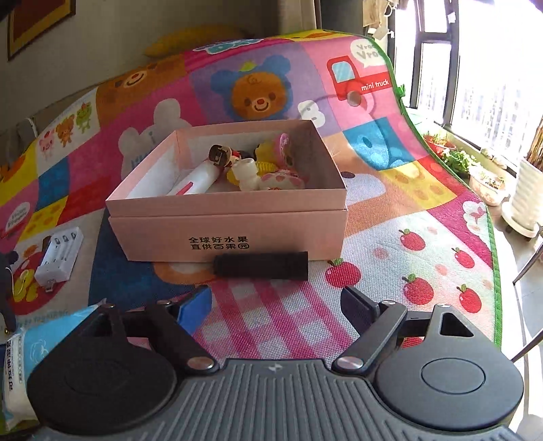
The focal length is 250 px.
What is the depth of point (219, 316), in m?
0.171
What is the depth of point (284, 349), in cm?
14.9
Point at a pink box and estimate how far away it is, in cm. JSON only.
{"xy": [234, 234], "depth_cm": 19.1}
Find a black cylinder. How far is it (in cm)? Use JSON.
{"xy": [261, 265], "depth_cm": 19.3}
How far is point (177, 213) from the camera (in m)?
0.180
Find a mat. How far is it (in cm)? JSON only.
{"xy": [390, 244], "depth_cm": 22.3}
